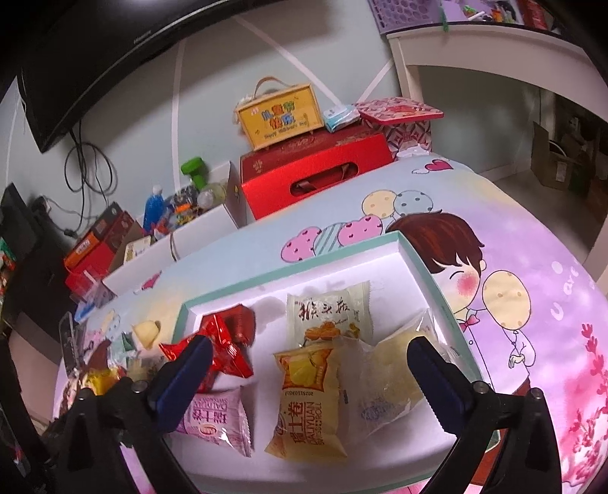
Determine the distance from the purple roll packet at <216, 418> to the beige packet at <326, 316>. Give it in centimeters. 13.8 centimeters
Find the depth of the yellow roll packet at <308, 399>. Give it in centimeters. 13.8 centimeters
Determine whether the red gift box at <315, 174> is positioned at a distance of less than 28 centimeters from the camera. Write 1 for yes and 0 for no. 0
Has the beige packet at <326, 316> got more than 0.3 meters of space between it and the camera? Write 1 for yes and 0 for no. 0
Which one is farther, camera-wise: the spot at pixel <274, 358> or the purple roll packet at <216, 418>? The spot at pixel <274, 358>
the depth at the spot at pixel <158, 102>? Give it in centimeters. 49.5 centimeters
